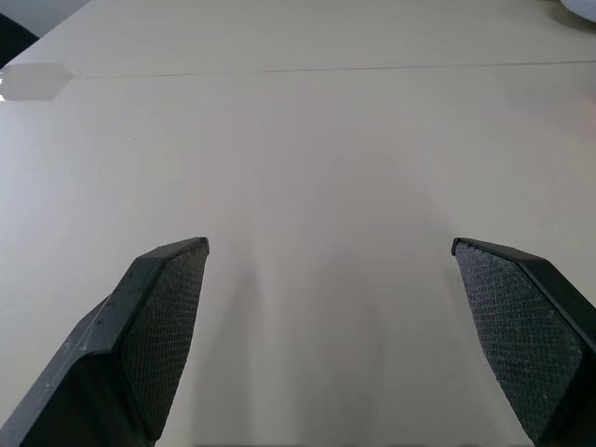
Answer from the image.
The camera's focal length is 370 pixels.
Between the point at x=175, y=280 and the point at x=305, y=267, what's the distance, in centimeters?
approx. 6.6 cm
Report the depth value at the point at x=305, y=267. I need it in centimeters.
approx. 13.7 cm
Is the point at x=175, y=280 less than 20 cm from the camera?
yes
